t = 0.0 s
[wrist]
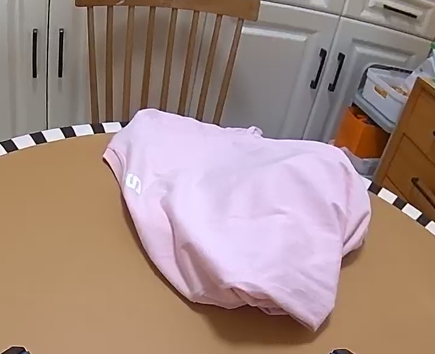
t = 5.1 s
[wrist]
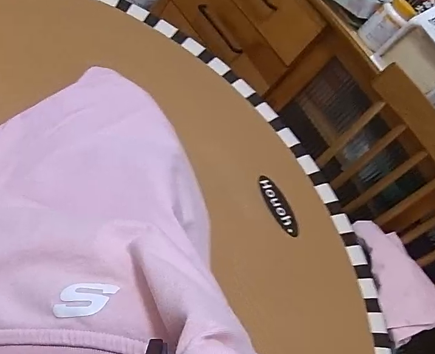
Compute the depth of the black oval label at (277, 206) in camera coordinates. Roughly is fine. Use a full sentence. The black oval label at (277, 206) sits 0.5 m from the camera.
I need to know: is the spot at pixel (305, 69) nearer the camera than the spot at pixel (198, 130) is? No.
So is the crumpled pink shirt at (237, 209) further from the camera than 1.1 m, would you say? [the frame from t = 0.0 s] No.
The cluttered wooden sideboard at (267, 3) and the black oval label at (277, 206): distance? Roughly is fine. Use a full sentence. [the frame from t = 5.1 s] The 3D distance between the cluttered wooden sideboard at (267, 3) and the black oval label at (277, 206) comes to 0.6 m.
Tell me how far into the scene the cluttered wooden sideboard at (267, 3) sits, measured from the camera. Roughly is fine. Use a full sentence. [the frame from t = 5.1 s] The picture puts the cluttered wooden sideboard at (267, 3) at a depth of 0.9 m.
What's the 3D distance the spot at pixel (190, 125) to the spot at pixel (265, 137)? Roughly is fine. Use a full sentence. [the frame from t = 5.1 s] A string stretched from the spot at pixel (190, 125) to the spot at pixel (265, 137) would measure 0.1 m.
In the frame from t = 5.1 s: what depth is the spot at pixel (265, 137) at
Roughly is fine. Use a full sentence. The range from the camera to the spot at pixel (265, 137) is 0.6 m.
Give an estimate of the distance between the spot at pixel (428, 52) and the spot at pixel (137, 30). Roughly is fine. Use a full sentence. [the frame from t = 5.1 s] Measured in 3D, the distance from the spot at pixel (428, 52) to the spot at pixel (137, 30) is 0.5 m.
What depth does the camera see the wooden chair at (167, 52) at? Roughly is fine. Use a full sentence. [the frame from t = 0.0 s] The distance from the camera to the wooden chair at (167, 52) is 1.2 m.
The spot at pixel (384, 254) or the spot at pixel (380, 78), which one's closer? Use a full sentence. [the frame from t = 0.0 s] Between the spot at pixel (380, 78) and the spot at pixel (384, 254), the one that comes first in depth is the spot at pixel (384, 254).
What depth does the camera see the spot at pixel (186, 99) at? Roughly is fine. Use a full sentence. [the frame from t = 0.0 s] The z-distance from the camera to the spot at pixel (186, 99) is 1.3 m.
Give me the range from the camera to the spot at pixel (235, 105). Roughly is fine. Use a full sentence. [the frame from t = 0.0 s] The spot at pixel (235, 105) sits 1.4 m from the camera.
